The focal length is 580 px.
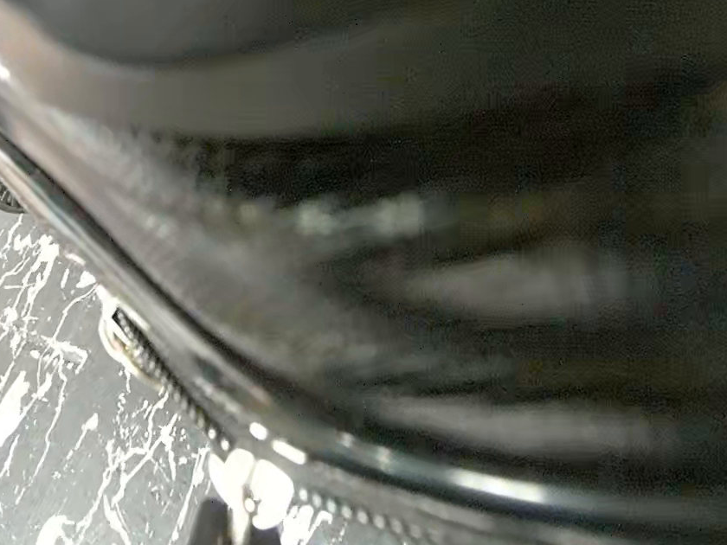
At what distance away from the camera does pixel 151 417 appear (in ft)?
0.728

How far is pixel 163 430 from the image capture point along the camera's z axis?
21.6 centimetres

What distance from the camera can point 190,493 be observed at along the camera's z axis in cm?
20.1

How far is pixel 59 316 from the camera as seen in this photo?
0.272m

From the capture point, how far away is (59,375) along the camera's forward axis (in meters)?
0.254
